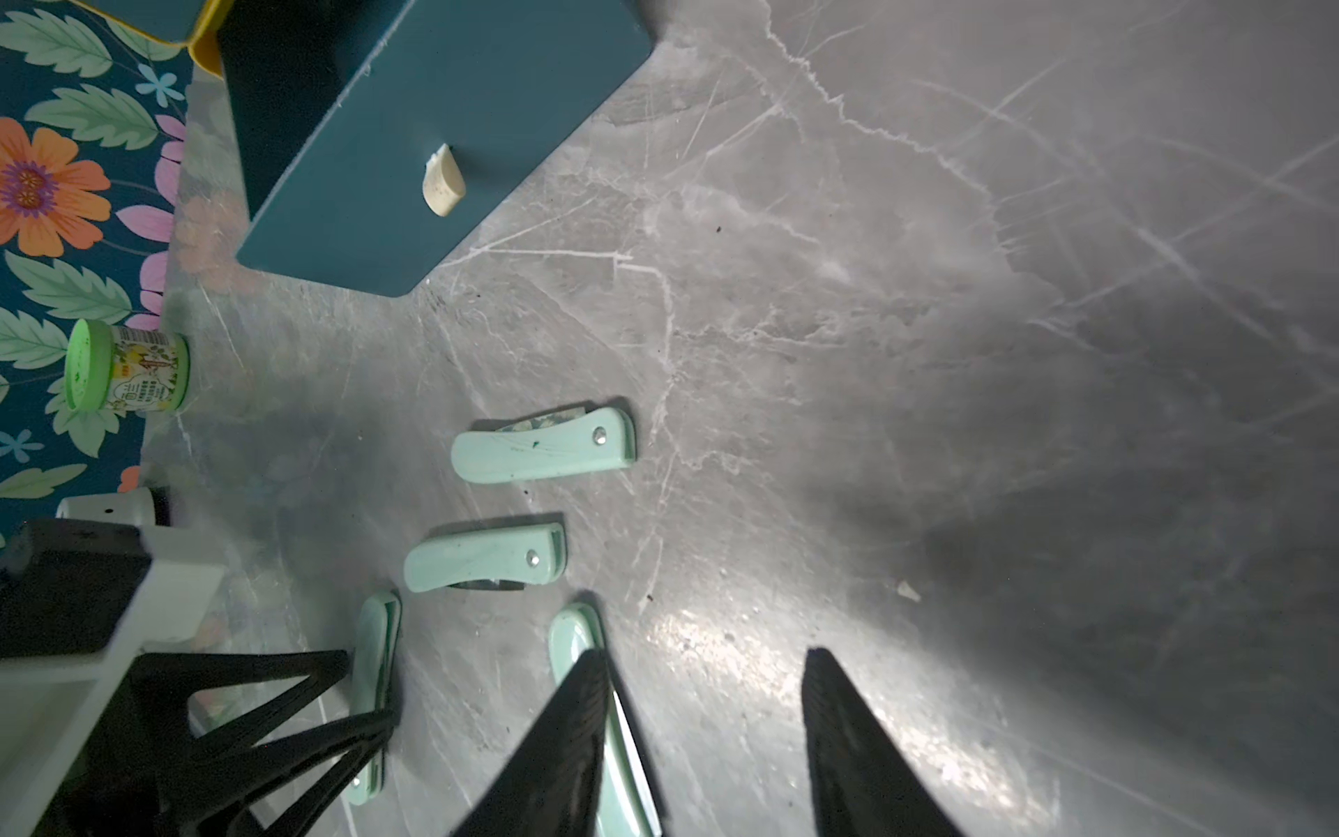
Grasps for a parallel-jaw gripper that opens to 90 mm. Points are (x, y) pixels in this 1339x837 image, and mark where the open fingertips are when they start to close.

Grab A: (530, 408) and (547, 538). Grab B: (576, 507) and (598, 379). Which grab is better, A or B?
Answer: B

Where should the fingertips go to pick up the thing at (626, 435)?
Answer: [[560, 363], [577, 527]]

